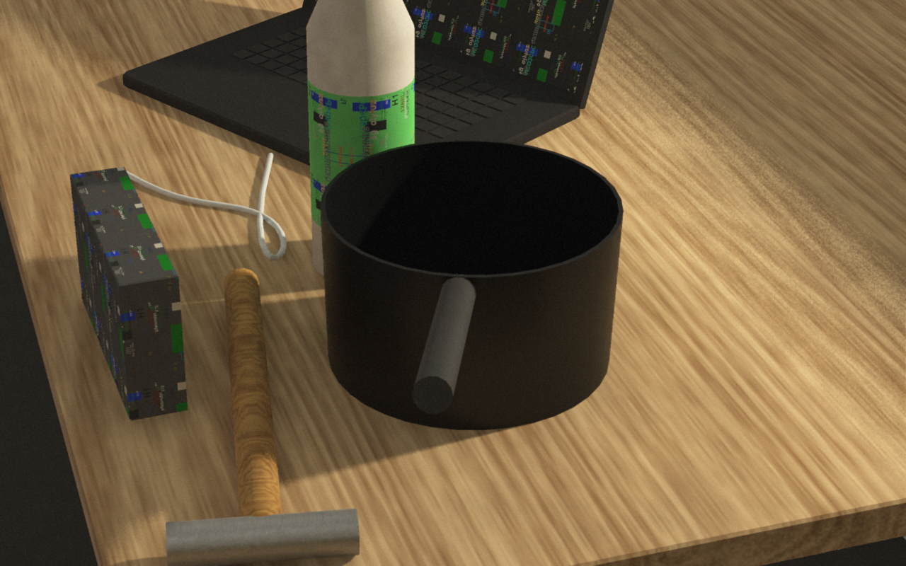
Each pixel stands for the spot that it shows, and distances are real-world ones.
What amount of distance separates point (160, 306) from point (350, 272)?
12.2 cm

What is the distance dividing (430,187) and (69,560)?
3.853 feet

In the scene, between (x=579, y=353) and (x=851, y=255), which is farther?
(x=851, y=255)

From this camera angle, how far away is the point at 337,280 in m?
1.21

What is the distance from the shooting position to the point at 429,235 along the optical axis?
53.15 inches

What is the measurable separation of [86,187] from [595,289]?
0.36 meters

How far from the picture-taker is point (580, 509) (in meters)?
1.14

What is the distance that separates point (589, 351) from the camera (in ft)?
4.01

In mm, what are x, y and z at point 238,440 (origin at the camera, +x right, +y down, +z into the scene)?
(-133, 98, 1159)

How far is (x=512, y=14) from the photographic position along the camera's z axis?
1.67 meters

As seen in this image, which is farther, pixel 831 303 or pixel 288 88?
pixel 288 88

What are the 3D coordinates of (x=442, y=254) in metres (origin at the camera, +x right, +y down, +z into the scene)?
(-0.007, -0.021, 1.360)

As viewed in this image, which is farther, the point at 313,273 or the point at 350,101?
the point at 313,273

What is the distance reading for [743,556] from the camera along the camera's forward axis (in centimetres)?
112.7

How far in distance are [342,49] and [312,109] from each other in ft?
0.20

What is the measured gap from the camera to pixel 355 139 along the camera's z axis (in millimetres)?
1315

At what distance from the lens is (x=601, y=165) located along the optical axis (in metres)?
1.55

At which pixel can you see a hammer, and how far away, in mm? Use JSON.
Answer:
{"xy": [256, 465], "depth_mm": 1127}
